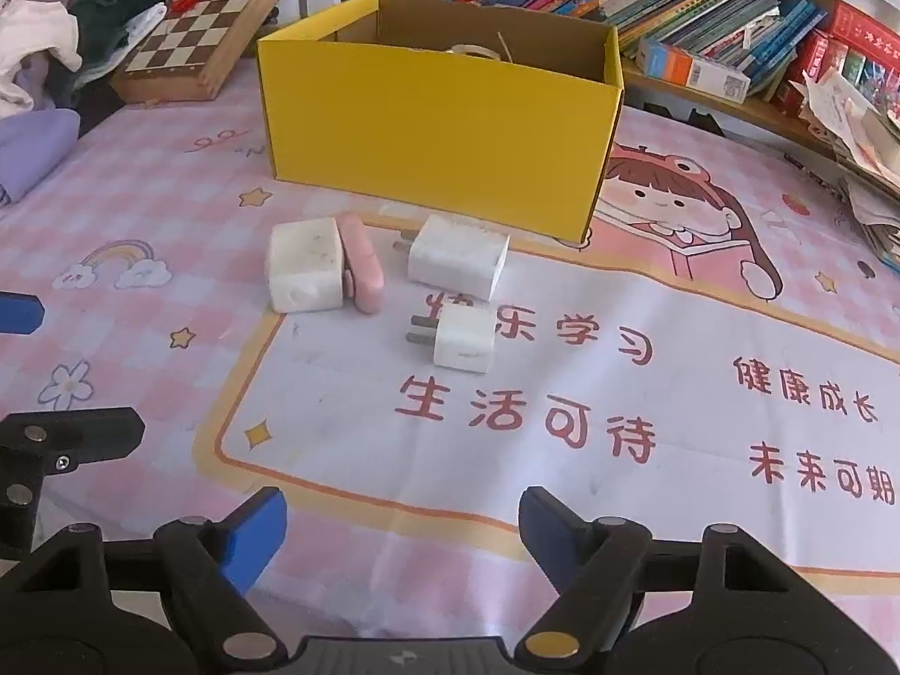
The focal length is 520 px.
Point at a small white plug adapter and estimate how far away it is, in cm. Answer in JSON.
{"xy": [463, 341], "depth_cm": 25.1}
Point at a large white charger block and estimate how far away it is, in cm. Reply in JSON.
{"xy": [307, 265], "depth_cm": 27.5}
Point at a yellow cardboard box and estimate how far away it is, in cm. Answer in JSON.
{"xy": [437, 122], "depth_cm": 30.1}
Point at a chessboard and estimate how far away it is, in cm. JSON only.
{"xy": [210, 47], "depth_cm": 46.7}
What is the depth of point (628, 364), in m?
0.27
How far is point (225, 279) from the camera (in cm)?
31.1
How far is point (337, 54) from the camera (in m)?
0.28
